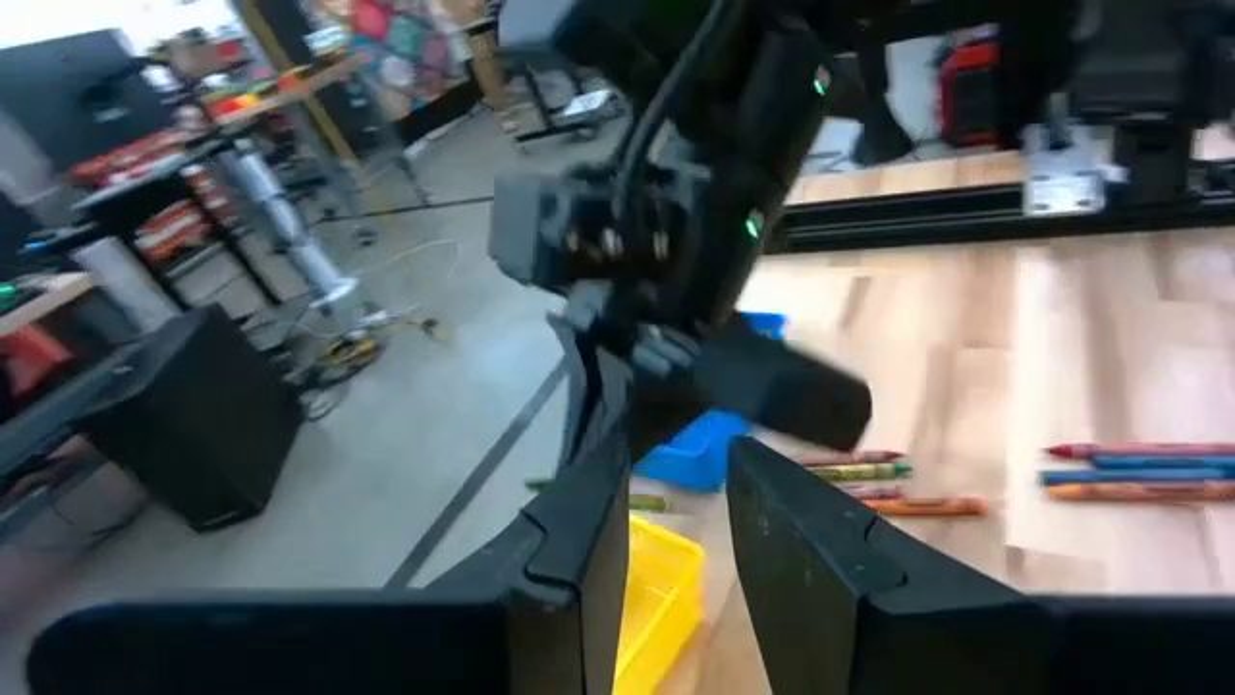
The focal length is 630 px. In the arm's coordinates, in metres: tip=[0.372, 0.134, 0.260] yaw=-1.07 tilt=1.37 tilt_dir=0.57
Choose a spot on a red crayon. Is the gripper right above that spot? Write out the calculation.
Red crayon: pixel (1083, 452)
Spot straight below the gripper: below the picture
Gap right in the picture ≈ 0.192 m
Gap up in the picture ≈ 0.199 m
Picture right, in the arm's axes = (cos(yaw), sin(yaw)) = (cos(-1.07), sin(-1.07)) = (0.480, -0.877)
Picture up, in the arm's axes = (-sin(yaw), cos(yaw)) = (0.877, 0.480)
Move = gap right × picture right + gap up × picture up = 0.192 × (0.480, -0.877) + 0.199 × (0.877, 0.480) = (0.267, -0.073) m
Target = tip + move = (0.372, 0.134) + (0.267, -0.073) = (0.639, 0.061) m
Distance to move = √(0.267² + (-0.073)²) = 0.277 m
Lined up (within 0.02 m)? 0.277 ≥ 0.02, so no
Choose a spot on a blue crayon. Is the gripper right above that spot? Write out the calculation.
Blue crayon: pixel (1181, 473)
Spot straight below the gripper: below the picture
Gap right in the picture ≈ 0.225 m
Gap up in the picture ≈ 0.170 m
Picture right, in the arm's axes = (cos(yaw), sin(yaw)) = (cos(-1.07), sin(-1.07)) = (0.480, -0.877)
Picture up, in the arm's axes = (-sin(yaw), cos(yaw)) = (0.877, 0.480)
Move = gap right × picture right + gap up × picture up = 0.225 × (0.480, -0.877) + 0.170 × (0.877, 0.480) = (0.257, -0.116) m
Target = tip + move = (0.372, 0.134) + (0.257, -0.116) = (0.629, 0.018) m
Distance to move = √(0.257² + (-0.116)²) = 0.282 m
Lined up (within 0.02 m)? 0.282 ≥ 0.02, so no
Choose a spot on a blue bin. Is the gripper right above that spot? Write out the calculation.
Blue bin: pixel (687, 462)
Spot straight below the gripper: below the picture
Gap right in the picture ≈ -0.039 m
Gap up in the picture ≈ 0.233 m
Picture right, in the arm's axes = (cos(yaw), sin(yaw)) = (cos(-1.07), sin(-1.07)) = (0.480, -0.877)
Picture up, in the arm's axes = (-sin(yaw), cos(yaw)) = (0.877, 0.480)
Move = gap right × picture right + gap up × picture up = -0.039 × (0.480, -0.877) + 0.233 × (0.877, 0.480) = (0.186, 0.146) m
Target = tip + move = (0.372, 0.134) + (0.186, 0.146) = (0.558, 0.280) m
Distance to move = √(0.186² + 0.146²) = 0.236 m
Lined up (within 0.02 m)? 0.236 ≥ 0.02, so no
